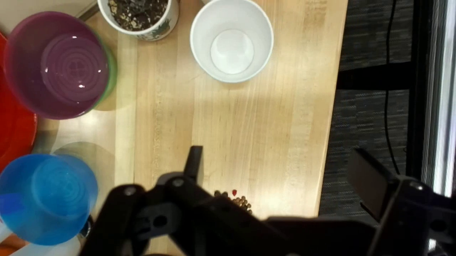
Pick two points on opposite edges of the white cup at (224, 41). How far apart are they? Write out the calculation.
Actual span ~ 7.8 cm
Opposite edges: (190, 41), (273, 41)
Span in the image = 273 - 190 = 83 px
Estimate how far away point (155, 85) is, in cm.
34.1
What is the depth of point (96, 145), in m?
0.358
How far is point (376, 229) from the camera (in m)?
0.088
